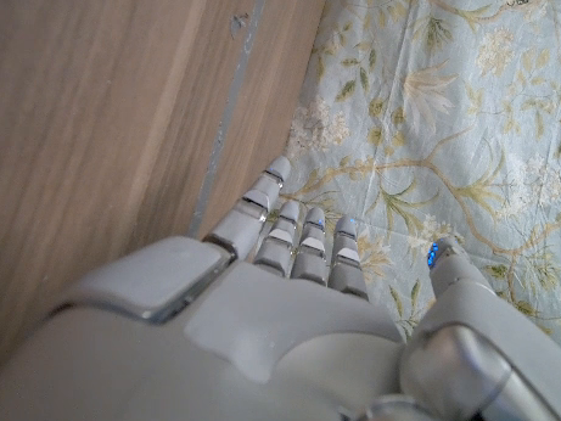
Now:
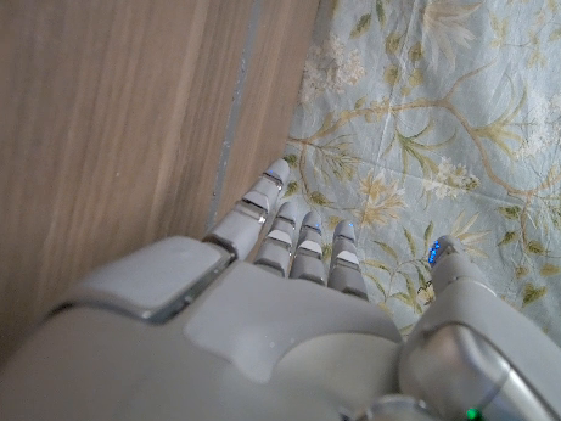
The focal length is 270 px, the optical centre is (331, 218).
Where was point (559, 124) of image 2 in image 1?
[537, 186]
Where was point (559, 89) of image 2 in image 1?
[534, 153]
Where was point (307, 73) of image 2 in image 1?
[293, 132]
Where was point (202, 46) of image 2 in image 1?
[170, 125]
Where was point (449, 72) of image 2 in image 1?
[430, 135]
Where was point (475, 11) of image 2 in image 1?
[452, 82]
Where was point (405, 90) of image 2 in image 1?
[389, 150]
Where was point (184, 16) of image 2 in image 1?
[148, 99]
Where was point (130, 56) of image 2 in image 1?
[74, 147]
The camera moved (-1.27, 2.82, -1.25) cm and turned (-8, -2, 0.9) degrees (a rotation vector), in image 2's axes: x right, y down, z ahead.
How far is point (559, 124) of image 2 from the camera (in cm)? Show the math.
Match in image 1: (537, 186)
Lens distortion: small, but non-square pixels can throw off triangulation
Estimated depth ≈ 51.2 cm
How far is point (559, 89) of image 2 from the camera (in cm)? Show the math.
Match in image 1: (534, 153)
Lens distortion: small, but non-square pixels can throw off triangulation
Estimated depth ≈ 50.1 cm
